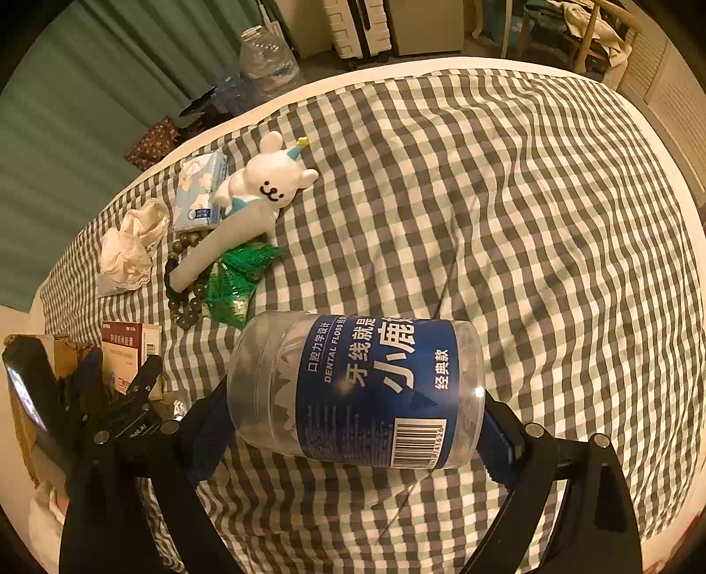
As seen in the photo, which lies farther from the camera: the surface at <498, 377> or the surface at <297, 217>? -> The surface at <297, 217> is the more distant one.
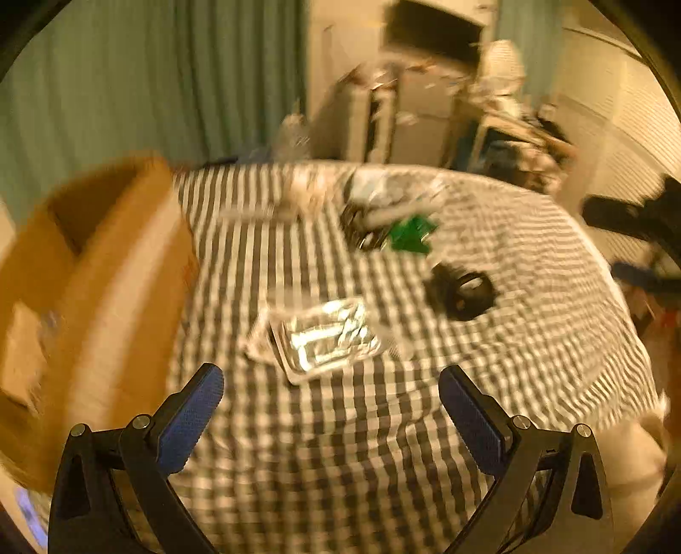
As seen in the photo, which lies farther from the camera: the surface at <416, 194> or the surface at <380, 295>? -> The surface at <416, 194> is the more distant one.
